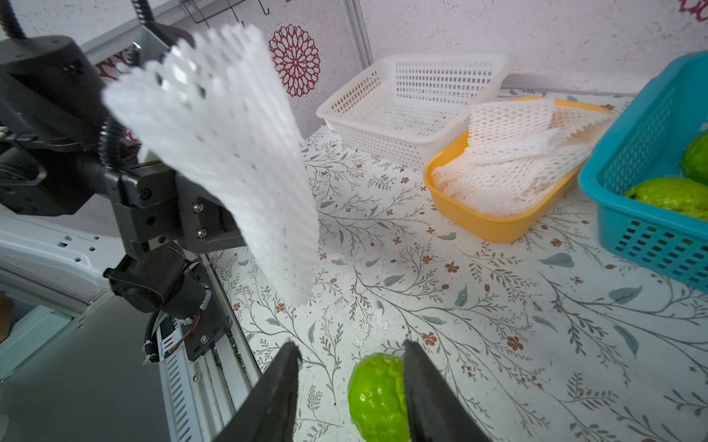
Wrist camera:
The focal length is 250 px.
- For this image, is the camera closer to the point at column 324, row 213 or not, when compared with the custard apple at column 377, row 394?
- no
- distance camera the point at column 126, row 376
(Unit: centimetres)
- about 43.0 cm
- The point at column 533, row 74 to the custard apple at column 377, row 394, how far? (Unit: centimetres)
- about 67.2 cm
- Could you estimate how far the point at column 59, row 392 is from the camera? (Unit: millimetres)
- about 462 mm
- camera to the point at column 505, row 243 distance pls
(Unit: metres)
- about 0.336 m
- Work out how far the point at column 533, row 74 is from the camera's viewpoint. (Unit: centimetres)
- about 55.1 cm
